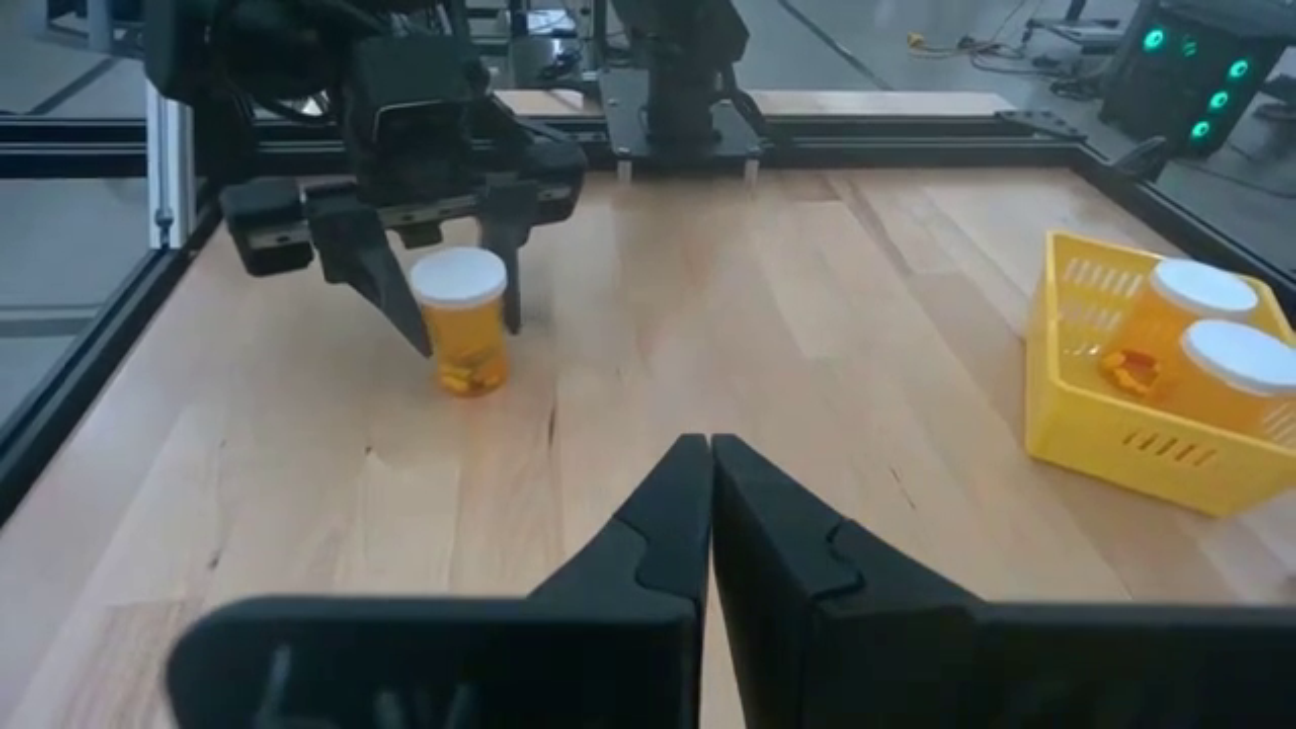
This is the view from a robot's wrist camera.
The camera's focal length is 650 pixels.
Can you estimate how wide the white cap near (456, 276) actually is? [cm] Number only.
4.4
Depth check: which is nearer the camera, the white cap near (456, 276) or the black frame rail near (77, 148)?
white cap
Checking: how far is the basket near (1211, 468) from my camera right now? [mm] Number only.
281
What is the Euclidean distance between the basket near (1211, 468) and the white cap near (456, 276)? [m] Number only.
0.351
